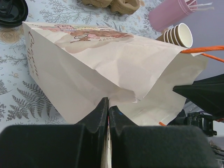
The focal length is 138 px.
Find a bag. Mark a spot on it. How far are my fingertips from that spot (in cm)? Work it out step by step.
Where the fingertips would meet: pixel (108, 101), depth ≈ 14.9 cm
Bag: pixel (105, 66), depth ≈ 14.1 cm
Ahead = object depth - fingertip depth = 14.1 - 14.9 = -0.8 cm
Right of the fingertips ≈ -0.3 cm
Down from the fingertips ≈ -3.7 cm
Total distance = √(ahead² + right² + down²) = √((-0.8)² + (-0.3)² + (-3.7)²) = 3.8 cm
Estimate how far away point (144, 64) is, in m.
0.133
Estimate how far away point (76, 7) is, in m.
0.418
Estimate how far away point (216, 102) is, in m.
0.230
